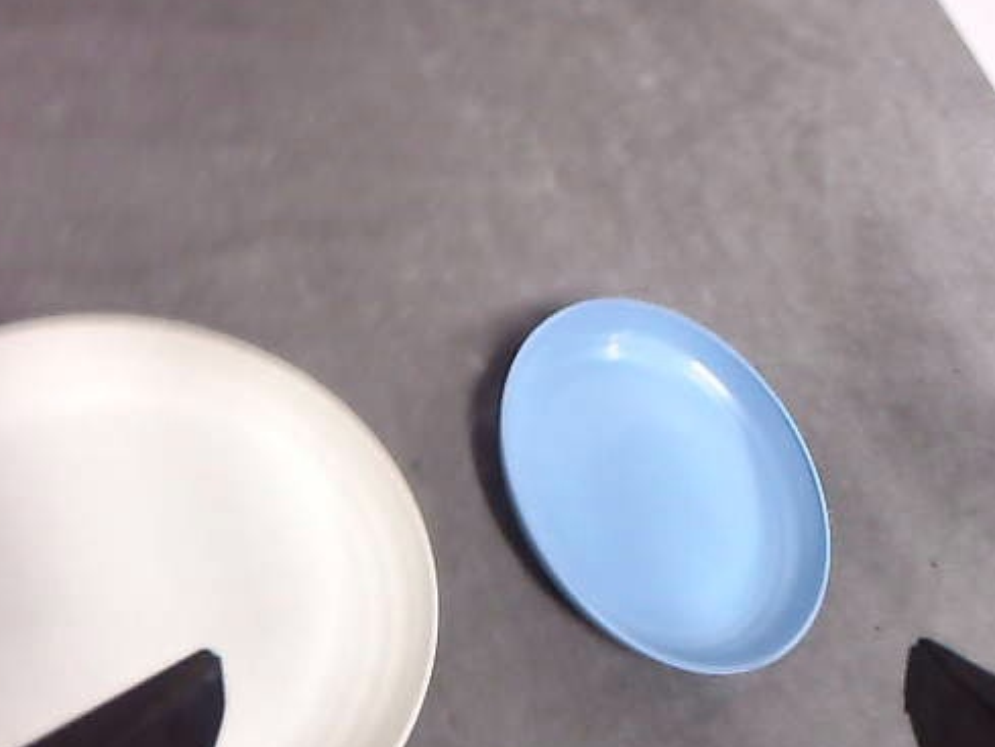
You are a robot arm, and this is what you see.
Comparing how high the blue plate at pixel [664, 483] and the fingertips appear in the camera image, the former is higher.
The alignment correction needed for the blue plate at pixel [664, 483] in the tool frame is 5 centimetres right and 11 centimetres down.
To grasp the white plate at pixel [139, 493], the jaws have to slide left.
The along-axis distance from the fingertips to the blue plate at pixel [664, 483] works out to 33 centimetres.
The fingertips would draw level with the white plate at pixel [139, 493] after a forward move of 21 centimetres.
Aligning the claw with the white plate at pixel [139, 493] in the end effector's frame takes 16 centimetres left and 6 centimetres down.
